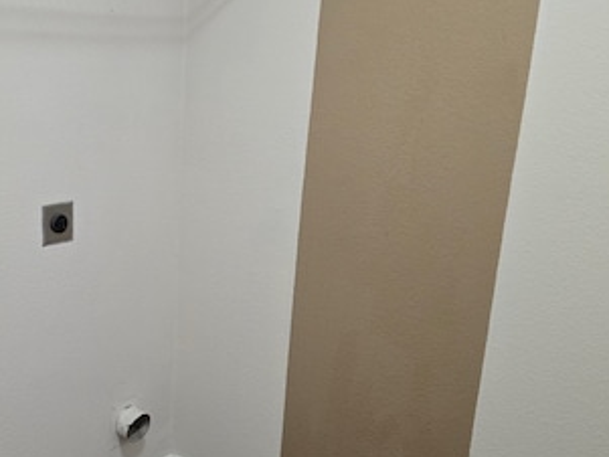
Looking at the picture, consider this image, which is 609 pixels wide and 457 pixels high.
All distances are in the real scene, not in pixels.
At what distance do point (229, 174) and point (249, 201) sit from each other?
4.7 inches

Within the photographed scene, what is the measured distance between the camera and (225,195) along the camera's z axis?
3.00 metres

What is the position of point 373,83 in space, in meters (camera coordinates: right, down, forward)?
(0.19, -0.42, 2.65)

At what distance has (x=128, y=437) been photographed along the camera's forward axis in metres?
3.03

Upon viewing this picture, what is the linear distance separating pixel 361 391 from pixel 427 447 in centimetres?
27

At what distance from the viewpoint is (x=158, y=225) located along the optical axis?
303 cm

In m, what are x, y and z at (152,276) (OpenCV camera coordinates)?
(-0.53, 0.17, 3.04)

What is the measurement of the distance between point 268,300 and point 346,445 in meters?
0.55

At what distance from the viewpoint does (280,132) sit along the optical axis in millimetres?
2847

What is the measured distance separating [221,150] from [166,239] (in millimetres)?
374

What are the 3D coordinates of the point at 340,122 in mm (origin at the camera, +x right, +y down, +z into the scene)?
(104, -317, 2724)

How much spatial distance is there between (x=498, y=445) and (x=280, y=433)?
0.77 meters

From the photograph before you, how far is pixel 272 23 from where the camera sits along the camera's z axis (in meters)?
2.82

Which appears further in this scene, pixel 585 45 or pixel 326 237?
pixel 326 237

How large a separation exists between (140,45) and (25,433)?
4.22 ft

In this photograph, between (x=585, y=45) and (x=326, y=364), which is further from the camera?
(x=326, y=364)

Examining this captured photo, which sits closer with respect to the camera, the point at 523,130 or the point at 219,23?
the point at 523,130

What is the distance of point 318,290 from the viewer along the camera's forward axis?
2840 millimetres

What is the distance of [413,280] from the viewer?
8.69 ft

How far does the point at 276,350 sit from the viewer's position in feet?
9.73

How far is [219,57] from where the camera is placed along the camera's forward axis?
2.94 m
